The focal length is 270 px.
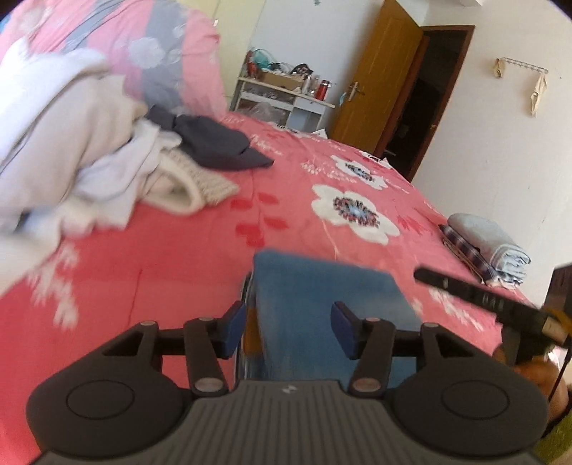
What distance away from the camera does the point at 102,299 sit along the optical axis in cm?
22.4

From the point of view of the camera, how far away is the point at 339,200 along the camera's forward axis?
0.658m

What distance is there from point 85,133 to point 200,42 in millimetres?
632

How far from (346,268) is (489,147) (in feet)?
6.074

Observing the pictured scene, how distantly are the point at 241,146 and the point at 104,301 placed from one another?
52.0cm

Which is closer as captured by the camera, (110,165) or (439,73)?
(110,165)

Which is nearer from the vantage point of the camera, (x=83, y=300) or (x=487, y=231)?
(x=83, y=300)

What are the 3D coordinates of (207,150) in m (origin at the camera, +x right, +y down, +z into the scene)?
(-0.177, -0.210, 0.545)

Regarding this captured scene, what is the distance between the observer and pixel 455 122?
5.536ft

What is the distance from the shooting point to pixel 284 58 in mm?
2049

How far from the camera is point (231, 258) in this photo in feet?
1.171

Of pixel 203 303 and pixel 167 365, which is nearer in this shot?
pixel 167 365

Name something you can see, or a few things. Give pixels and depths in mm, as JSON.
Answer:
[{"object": "pink floral bed", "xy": [179, 272], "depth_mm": 300}]

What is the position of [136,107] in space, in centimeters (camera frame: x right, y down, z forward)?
(-24.7, -22.4, 33.9)

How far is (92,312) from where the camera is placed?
207mm

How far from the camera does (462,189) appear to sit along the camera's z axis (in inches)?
64.30

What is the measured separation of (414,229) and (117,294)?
0.705 meters

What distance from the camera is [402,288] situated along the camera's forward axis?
0.421 m
